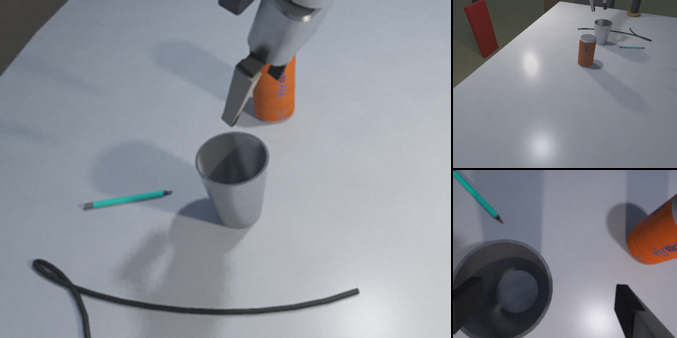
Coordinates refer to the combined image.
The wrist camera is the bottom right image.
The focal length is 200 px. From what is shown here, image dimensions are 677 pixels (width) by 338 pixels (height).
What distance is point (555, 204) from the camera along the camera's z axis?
0.994ft

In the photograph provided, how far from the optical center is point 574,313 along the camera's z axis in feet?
0.897

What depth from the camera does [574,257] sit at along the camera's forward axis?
0.289 meters

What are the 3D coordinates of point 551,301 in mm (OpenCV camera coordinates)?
(-18, 64, 273)

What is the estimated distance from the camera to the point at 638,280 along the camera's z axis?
0.292 meters

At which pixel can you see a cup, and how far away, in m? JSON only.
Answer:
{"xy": [506, 290], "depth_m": 0.266}

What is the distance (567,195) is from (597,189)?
53 millimetres

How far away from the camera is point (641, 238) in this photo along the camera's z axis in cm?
25.1

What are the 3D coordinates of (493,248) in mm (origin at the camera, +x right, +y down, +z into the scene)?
(-68, -5, 187)

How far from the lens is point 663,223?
7.97 inches

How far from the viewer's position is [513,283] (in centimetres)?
26.9

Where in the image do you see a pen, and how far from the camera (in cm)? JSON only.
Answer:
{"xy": [474, 194], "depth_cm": 28.4}

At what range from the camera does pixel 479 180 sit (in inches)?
11.74
